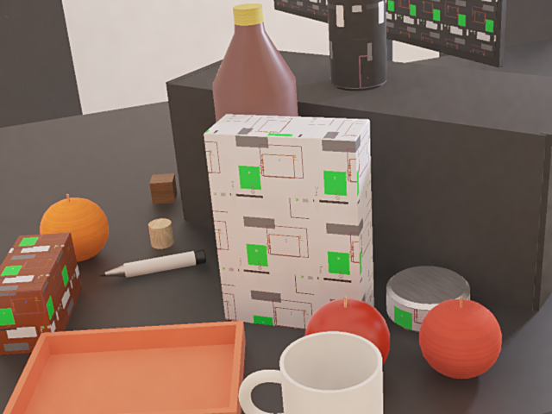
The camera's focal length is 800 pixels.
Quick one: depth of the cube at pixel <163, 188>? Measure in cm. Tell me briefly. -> Close to 113.3 centimetres.
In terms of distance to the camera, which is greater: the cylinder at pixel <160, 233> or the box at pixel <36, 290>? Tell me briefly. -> The cylinder is further away.
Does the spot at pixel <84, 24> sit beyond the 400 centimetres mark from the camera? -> no
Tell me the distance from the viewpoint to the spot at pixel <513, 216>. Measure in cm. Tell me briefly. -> About 79.6 centimetres from the camera.
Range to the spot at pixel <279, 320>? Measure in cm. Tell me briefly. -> I'd estimate 83.0 centimetres.
